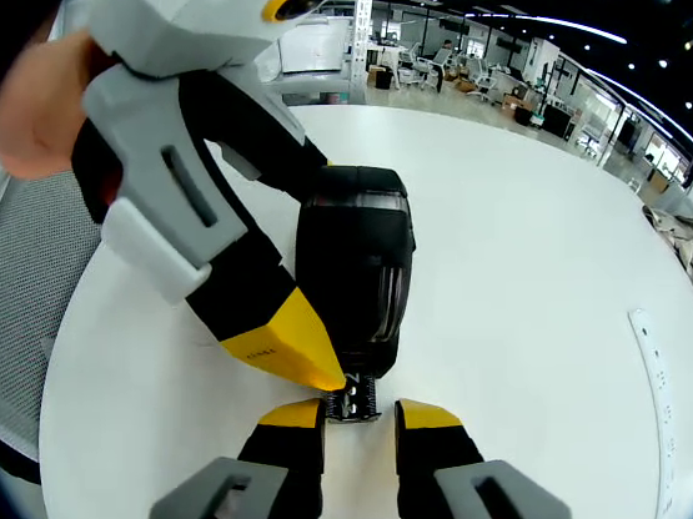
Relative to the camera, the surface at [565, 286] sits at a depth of 6.9 in.
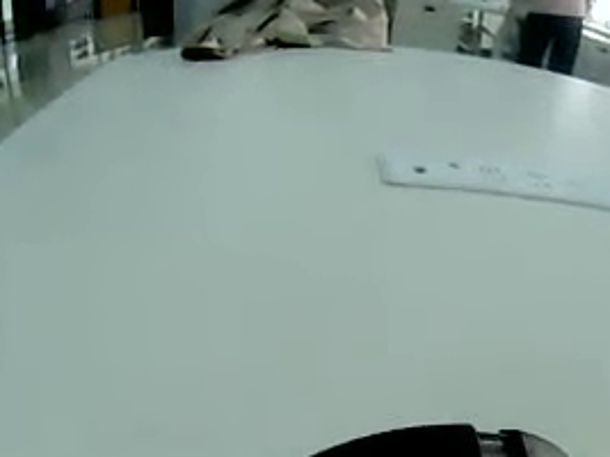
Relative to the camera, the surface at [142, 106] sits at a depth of 21.5 in.
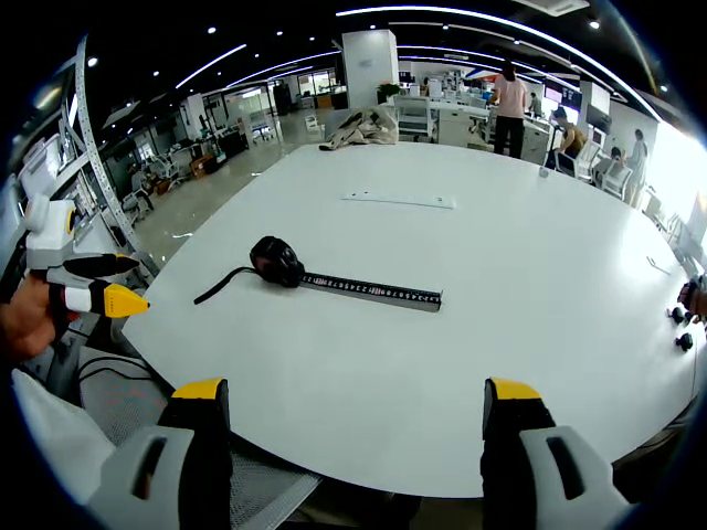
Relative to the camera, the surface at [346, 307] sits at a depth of 14.5 in.
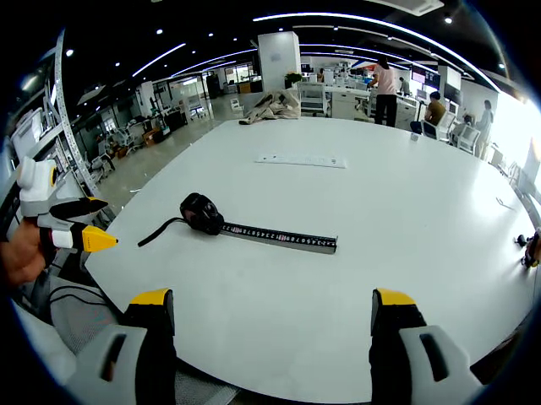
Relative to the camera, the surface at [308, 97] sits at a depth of 102.0 in.
